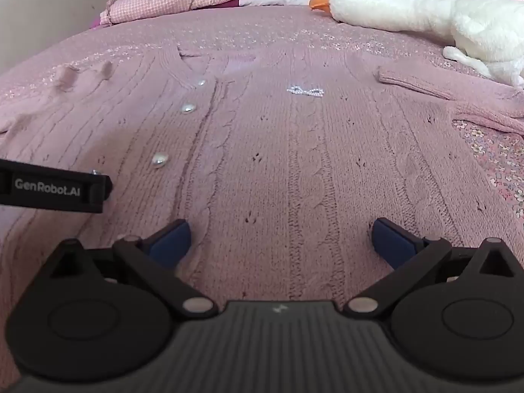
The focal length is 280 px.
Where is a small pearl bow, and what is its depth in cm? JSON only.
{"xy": [310, 92], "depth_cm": 27.4}
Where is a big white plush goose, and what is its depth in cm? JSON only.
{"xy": [466, 24], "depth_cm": 36.7}
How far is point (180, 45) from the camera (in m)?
0.480
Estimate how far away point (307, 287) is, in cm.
11.8
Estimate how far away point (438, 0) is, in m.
0.445
